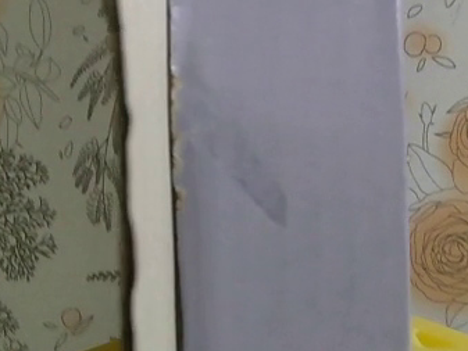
- In the wrist cam, what up/down offset separates the end effector's pointing axis from the paper box at 290,158? Measure in centimetres.
- Up: 4.6 cm.
- i need the depth for the paper box at 290,158
Measure in centimetres.
- 5.6 cm.
